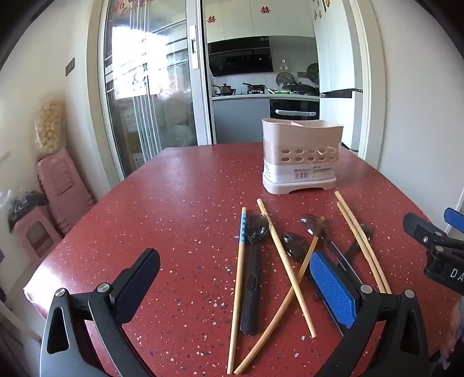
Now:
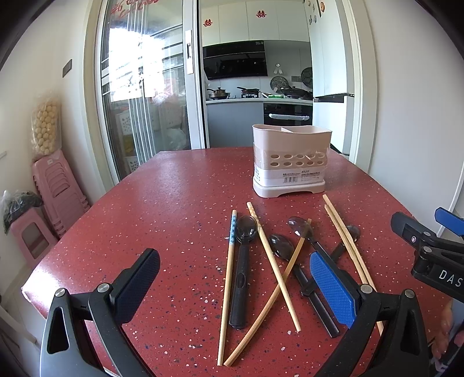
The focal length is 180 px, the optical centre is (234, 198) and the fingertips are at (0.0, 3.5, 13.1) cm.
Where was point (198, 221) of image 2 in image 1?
[205, 219]
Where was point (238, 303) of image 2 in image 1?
[250, 307]
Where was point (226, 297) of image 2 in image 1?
[237, 300]
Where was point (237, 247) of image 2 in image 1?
[248, 247]
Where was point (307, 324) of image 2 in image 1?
[322, 329]
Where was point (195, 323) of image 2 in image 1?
[203, 329]
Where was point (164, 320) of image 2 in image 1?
[170, 324]
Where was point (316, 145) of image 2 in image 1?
[327, 140]
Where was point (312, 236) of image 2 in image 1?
[326, 234]
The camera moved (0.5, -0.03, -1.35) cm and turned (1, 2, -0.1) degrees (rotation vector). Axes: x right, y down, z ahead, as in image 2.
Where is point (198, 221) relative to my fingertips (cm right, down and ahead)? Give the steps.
Match in image 1: (205, 219)
Lens distortion: small
With the camera's turn undone = (205, 219) rotated by (-1, -2, 0.1) degrees = (198, 222)
Parallax in y = 222 - 221 = 1 px, too small to triangulate
Depth: about 28.9 cm
Right of the camera: about -5.9 cm
Down from the camera: about 3.8 cm
From the fingertips = (right, down, depth) - fingertips = (-5.9, 3.8, 28.9) - (0.0, 3.5, 13.1) = (-5.9, 0.3, 15.8) cm
Would closing now pinch that exact spot? no
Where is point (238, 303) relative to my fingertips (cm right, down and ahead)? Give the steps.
Match in image 1: (250, 307)
Lens distortion: too large to triangulate
Depth: about 15.5 cm
Right of the camera: about 0.5 cm
Down from the camera: about 10.4 cm
From the fingertips = (right, down, depth) - fingertips = (0.5, 10.4, 15.5) - (0.0, 3.5, 13.1) = (0.5, 6.9, 2.4) cm
Would closing now pinch that exact spot? no
